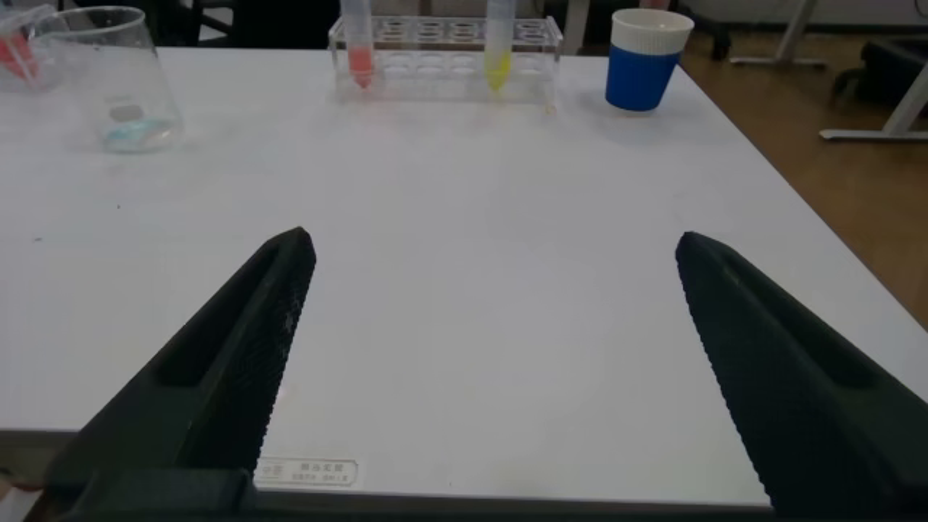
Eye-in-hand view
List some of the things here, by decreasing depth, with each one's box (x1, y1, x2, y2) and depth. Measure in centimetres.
- black office chair: [832, 36, 928, 107], 213.7 cm
- clear test tube rack: [329, 16, 563, 109], 51.3 cm
- plastic centrifuge tube: [341, 0, 374, 88], 48.5 cm
- plastic centrifuge tube: [484, 0, 516, 91], 47.3 cm
- blue paper cup: [606, 9, 693, 112], 46.0 cm
- clear glass beaker: [41, 7, 183, 152], 37.7 cm

